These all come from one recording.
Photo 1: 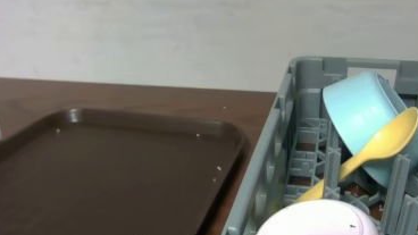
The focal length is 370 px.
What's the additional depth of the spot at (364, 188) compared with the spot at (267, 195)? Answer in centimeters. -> 7.3 cm
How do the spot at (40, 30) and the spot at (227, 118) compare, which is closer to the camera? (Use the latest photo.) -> The spot at (227, 118)
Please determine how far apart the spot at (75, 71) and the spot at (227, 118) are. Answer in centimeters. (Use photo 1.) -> 33.3 cm
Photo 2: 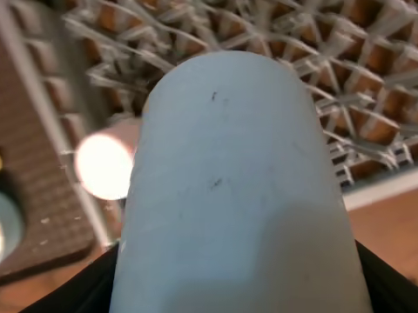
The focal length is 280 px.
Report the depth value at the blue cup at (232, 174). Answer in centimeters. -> 6.7 cm
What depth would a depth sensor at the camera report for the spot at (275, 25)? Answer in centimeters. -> 29.7 cm
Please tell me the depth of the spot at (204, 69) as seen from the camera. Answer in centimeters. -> 9.1 cm
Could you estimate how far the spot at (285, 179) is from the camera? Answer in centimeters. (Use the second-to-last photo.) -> 36.8 cm
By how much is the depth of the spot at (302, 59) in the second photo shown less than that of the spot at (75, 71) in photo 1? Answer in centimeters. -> 42.8 cm
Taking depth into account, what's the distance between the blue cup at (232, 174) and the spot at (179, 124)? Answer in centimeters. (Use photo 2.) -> 2.4 cm
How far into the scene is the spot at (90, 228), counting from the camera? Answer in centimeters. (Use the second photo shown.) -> 38.7 cm
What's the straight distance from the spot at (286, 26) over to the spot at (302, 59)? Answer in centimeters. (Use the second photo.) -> 3.9 cm
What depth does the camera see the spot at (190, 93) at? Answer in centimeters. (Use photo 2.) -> 8.6 cm
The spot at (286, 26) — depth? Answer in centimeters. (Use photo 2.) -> 29.5 cm
